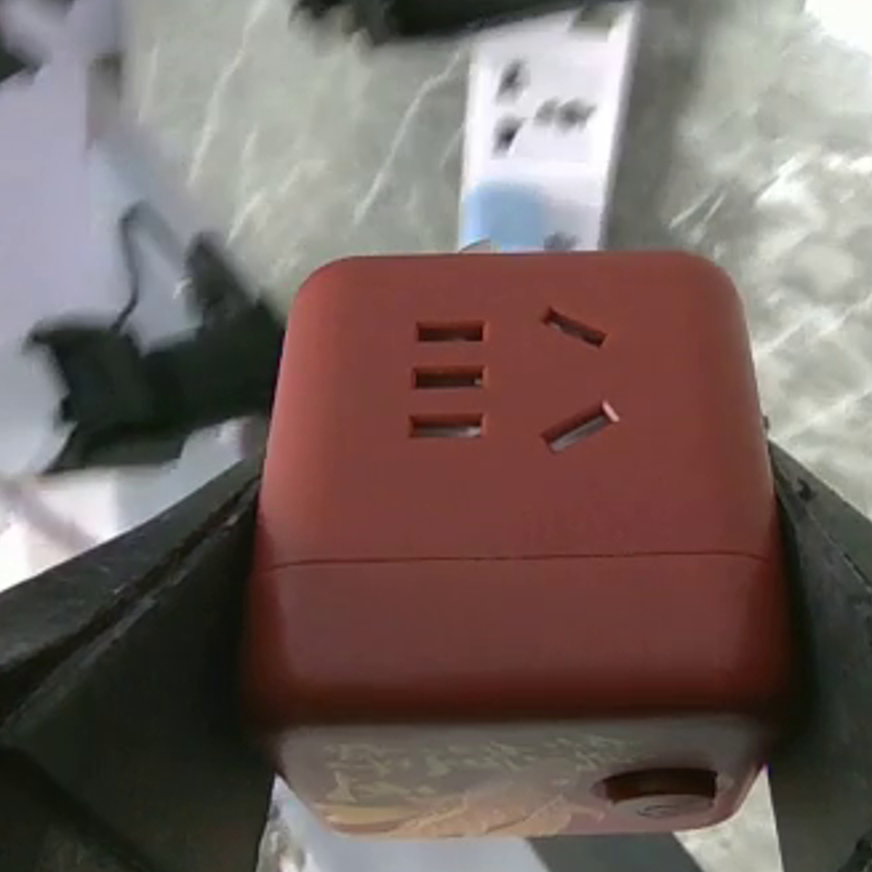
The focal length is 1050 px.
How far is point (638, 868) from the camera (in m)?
0.490
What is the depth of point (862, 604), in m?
0.085
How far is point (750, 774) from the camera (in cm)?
11.0
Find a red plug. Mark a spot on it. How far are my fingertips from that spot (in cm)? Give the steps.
Where the fingertips would meet: at (526, 456), depth ≈ 14.9 cm
Red plug: at (513, 489), depth ≈ 10.7 cm
Forward = object depth − fingertip depth = 10.7 − 14.9 = -4.2 cm
Right of the fingertips ≈ 0.0 cm
Down from the fingertips ≈ -0.2 cm
Distance = √(forward² + right² + down²) = √((-4.2)² + 0.0² + (-0.2)²) = 4.2 cm
